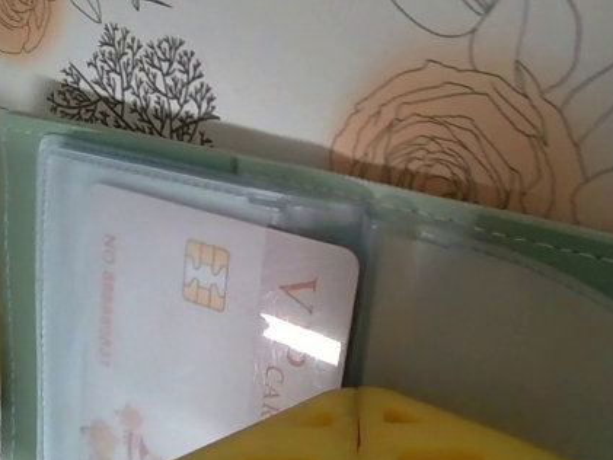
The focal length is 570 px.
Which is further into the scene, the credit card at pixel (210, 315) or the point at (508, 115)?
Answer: The credit card at pixel (210, 315).
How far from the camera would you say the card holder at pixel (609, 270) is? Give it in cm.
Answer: About 7.7 centimetres.
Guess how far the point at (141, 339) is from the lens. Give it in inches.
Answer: About 4.6 inches.
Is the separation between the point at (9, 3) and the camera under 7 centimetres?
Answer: No.
